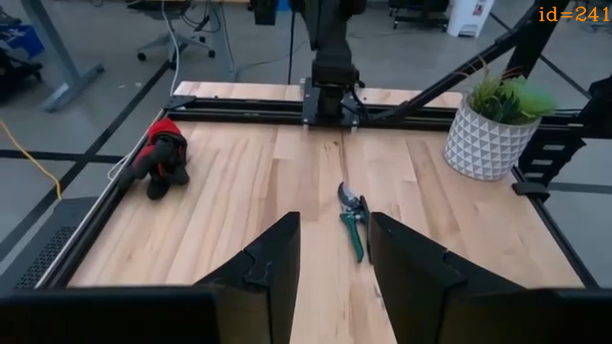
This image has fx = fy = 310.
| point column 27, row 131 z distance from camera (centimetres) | 206.0 |
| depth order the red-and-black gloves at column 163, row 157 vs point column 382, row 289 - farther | red-and-black gloves at column 163, row 157 |
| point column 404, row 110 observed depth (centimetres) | 66.9 |
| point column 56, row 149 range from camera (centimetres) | 193.4 |
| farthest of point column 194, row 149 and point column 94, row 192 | point column 94, row 192 |
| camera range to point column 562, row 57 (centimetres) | 312.4 |
